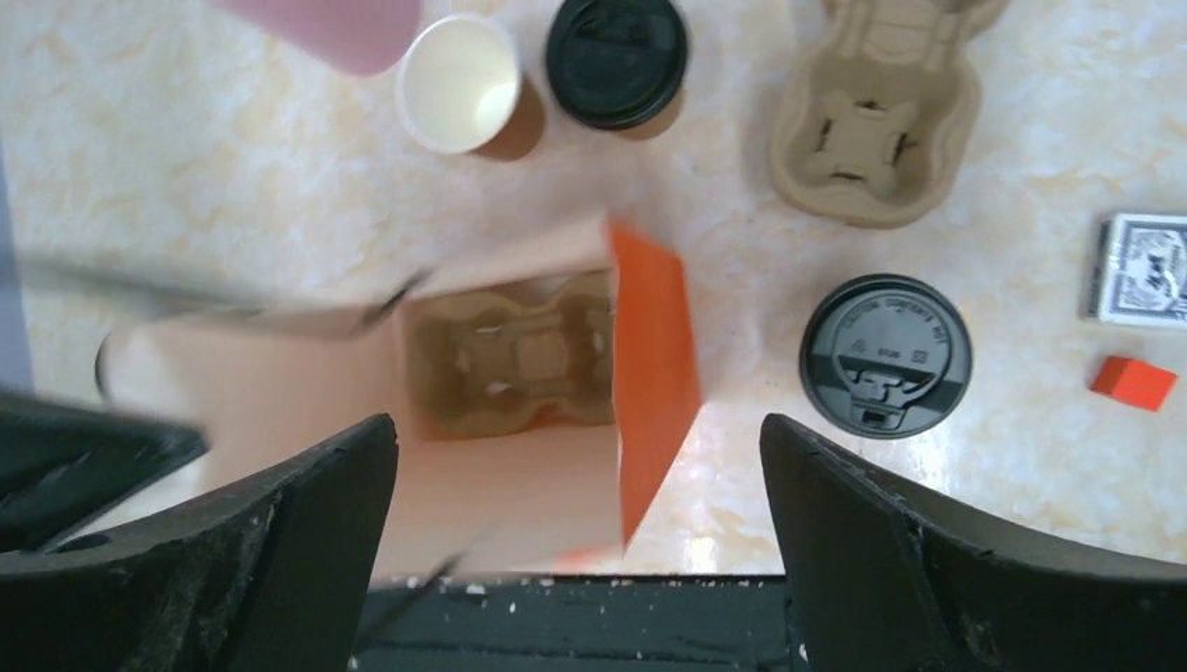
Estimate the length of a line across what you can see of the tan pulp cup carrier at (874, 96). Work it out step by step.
Real size ≈ 10.1 cm
Opposite edges: (795, 75), (973, 124)
Size in the image = √((973 − 795)² + (124 − 75)²) = 185 px
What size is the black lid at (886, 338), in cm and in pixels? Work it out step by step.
Real size ≈ 8.8 cm
Opposite edges: (886, 275), (886, 438)
Size in the image = 438 − 275 = 163 px
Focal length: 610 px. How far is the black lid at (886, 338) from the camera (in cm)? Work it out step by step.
Depth = focal length × real size / size in the image = 610 × 8.8 / 163 = 32.9 cm
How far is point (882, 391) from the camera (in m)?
0.326
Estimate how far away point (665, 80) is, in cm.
35.1
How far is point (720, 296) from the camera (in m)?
0.445
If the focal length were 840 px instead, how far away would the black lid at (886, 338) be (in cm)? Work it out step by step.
Depth = focal length × real size / size in the image = 840 × 8.8 / 163 = 45.3 cm
